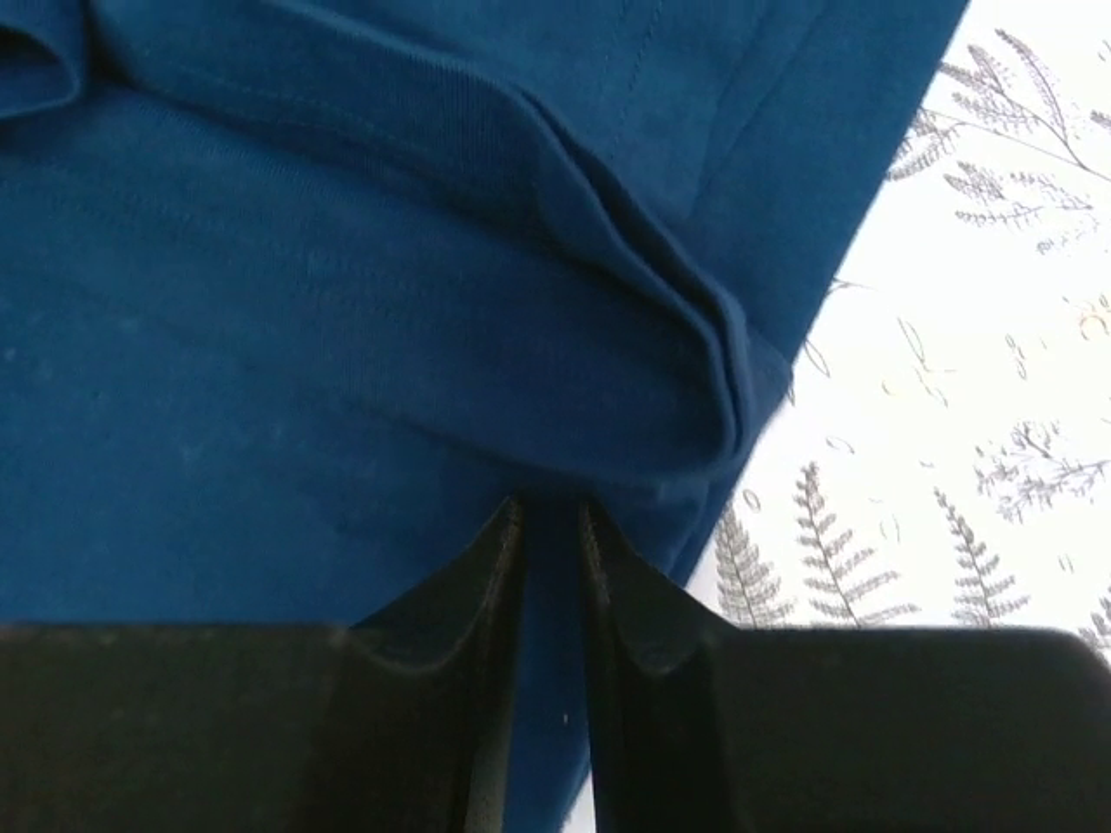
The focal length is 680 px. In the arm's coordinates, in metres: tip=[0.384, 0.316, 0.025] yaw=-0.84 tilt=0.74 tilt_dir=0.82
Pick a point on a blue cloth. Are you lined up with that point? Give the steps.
Blue cloth: at (356, 273)
Where the gripper would land if lowered straight down: (549, 511)
Error right in the image ~ -0.035 m
Error up in the image ~ 0.049 m
Image right, in the arm's axes = (cos(yaw), sin(yaw)) = (cos(-0.84), sin(-0.84)) = (0.667, -0.745)
Image up, in the arm's axes = (-sin(yaw), cos(yaw)) = (0.745, 0.667)
Move = error right * image right + error up * image up = -0.035 * (0.667, -0.745) + 0.049 * (0.745, 0.667) = (0.013, 0.059) m
Target = tip + move = (0.384, 0.316) + (0.013, 0.059) = (0.397, 0.375) m
Distance to move = sqrt(0.013**2 + 0.059**2) = 0.060 m
Lined up (within 0.02 m)? 0.060 >= 0.02, so no
